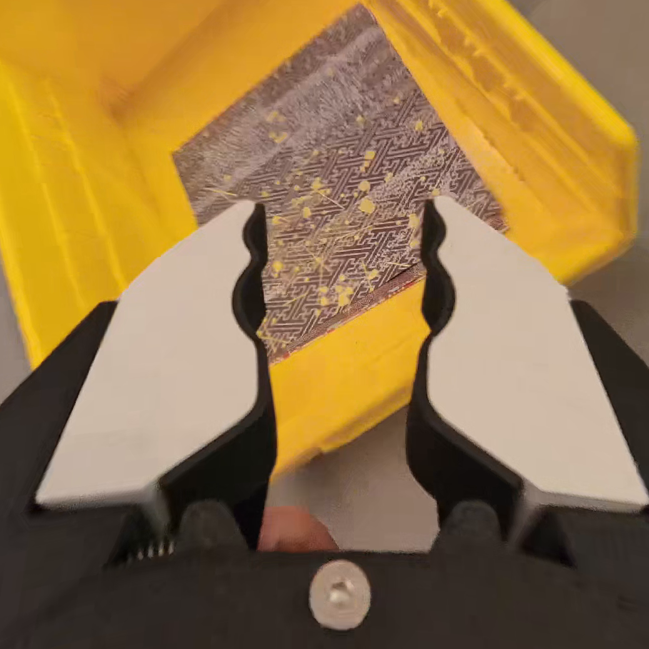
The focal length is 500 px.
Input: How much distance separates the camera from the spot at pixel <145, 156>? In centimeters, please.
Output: 33.7 centimeters.
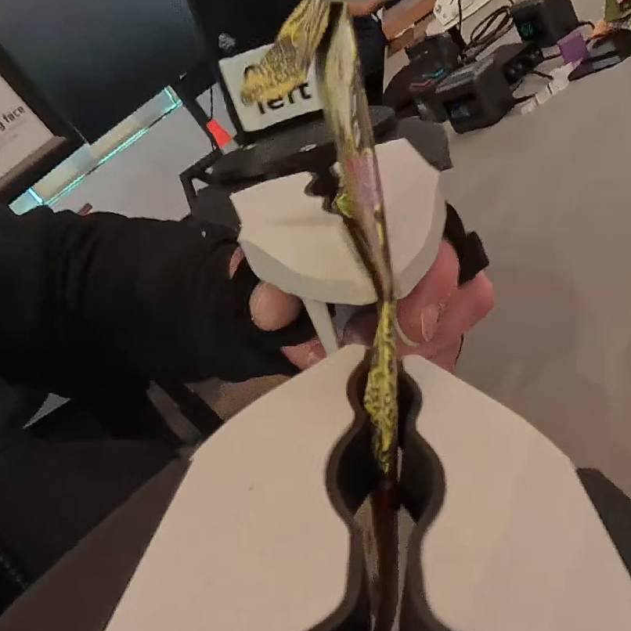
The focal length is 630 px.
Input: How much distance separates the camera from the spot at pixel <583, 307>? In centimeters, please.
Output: 35.4 centimeters.
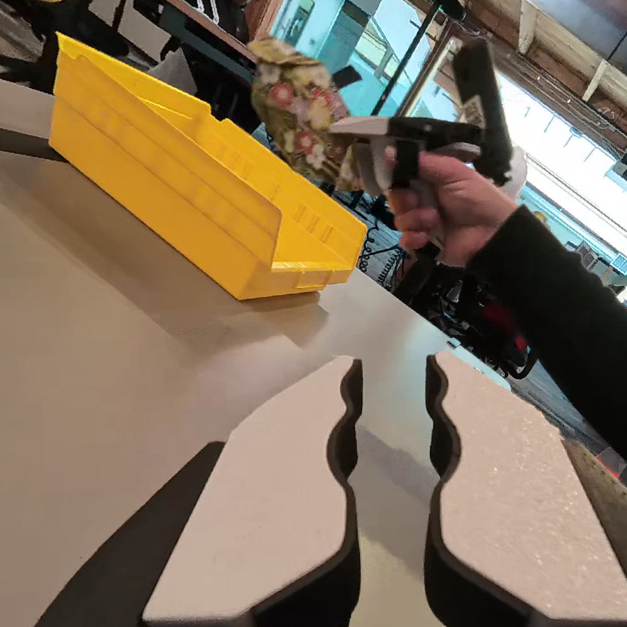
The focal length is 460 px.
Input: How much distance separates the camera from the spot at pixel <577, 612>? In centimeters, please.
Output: 5.1 centimeters.
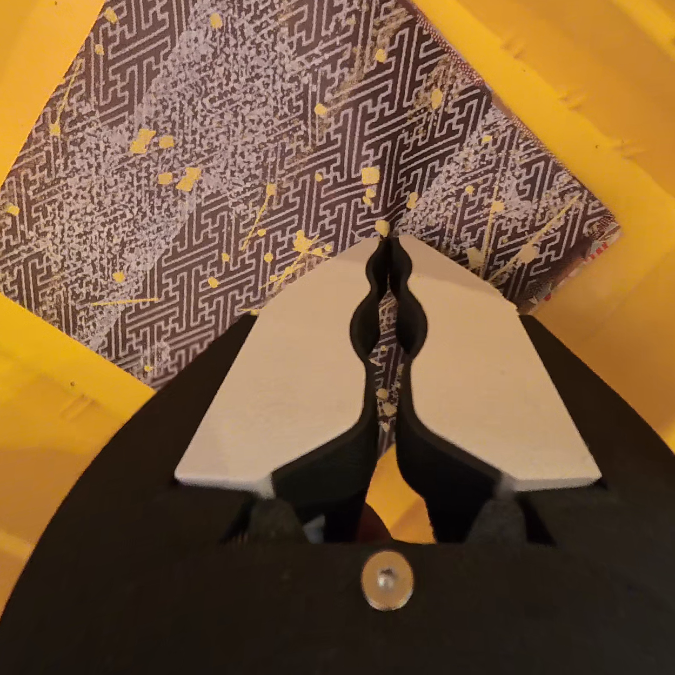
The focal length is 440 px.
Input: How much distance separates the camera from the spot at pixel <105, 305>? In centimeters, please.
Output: 16.3 centimeters.
